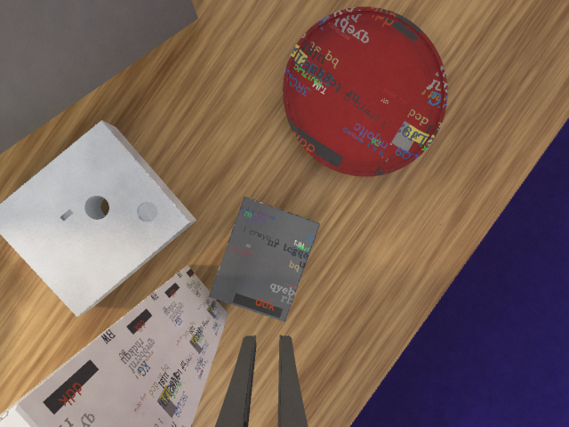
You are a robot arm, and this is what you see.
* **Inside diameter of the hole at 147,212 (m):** 0.016 m
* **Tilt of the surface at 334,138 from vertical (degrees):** 90 degrees
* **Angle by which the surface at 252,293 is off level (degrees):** 0 degrees
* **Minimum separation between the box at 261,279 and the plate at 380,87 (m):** 0.047 m
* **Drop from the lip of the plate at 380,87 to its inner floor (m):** 0.008 m
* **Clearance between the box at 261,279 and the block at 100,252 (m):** 0.034 m
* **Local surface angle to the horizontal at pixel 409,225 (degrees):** 0 degrees
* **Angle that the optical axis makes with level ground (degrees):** 86 degrees
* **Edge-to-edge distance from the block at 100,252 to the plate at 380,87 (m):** 0.112 m
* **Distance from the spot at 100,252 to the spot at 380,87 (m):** 0.272 m
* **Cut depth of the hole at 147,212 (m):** 0.004 m
